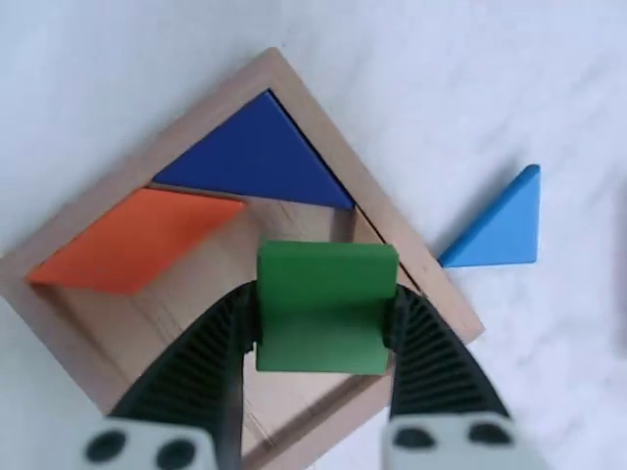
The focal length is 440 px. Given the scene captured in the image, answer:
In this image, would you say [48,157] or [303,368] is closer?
[303,368]

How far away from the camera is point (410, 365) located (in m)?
0.094

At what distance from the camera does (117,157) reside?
15.7 centimetres

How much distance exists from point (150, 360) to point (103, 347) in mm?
16

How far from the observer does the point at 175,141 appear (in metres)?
0.146

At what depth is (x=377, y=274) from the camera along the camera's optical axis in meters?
0.116

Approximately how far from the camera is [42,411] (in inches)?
6.25

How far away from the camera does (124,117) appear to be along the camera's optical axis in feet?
0.513

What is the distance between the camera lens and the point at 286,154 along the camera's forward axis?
0.483 feet

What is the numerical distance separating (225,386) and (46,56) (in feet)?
0.435

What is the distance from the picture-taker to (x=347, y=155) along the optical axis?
15.0 centimetres

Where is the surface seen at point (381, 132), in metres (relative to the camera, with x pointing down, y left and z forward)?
(-0.035, -0.027, 0.165)

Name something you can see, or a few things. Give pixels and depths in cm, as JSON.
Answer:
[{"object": "light blue triangle", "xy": [500, 225], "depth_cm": 15.7}, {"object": "orange parallelogram", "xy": [132, 240], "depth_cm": 14.7}, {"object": "square wooden tray", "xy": [69, 322], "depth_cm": 14.9}, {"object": "dark blue triangle", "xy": [257, 158], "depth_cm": 14.7}]

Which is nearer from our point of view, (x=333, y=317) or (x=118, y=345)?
(x=333, y=317)

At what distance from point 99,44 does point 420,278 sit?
138 millimetres

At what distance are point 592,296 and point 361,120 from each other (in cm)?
11.4

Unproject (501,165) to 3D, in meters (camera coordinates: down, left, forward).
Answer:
(-0.024, -0.073, 0.169)

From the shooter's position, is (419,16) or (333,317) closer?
(333,317)
